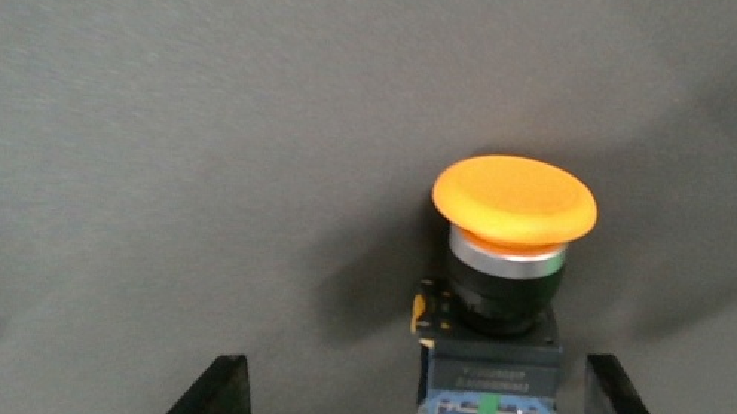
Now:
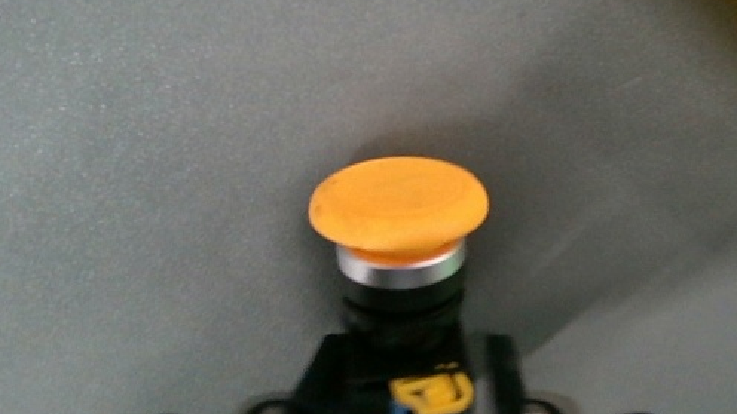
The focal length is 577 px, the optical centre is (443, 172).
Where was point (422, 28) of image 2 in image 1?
out of view
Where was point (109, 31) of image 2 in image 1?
out of view
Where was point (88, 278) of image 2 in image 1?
out of view
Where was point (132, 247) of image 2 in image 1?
out of view
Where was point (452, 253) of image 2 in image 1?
moved
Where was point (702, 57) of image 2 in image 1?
out of view
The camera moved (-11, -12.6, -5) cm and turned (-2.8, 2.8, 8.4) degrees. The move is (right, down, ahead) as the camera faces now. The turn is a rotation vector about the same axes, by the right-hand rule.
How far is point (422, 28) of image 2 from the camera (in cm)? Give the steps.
In image 1: out of view, so can't triangulate
Depth ≈ 13.2 cm
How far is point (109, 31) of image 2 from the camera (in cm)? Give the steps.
In image 1: out of view, so can't triangulate
Depth ≈ 12.4 cm
